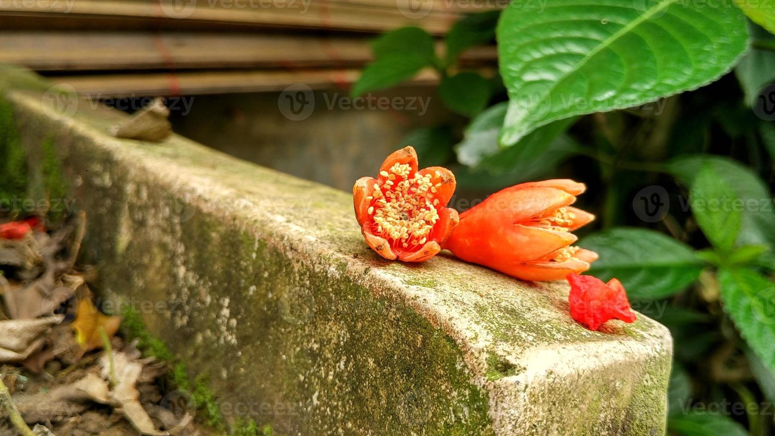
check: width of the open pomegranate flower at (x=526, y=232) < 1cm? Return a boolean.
False

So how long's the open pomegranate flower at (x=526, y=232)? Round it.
4cm

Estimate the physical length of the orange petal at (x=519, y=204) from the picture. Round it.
3cm

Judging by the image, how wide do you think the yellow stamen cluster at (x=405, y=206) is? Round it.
2cm

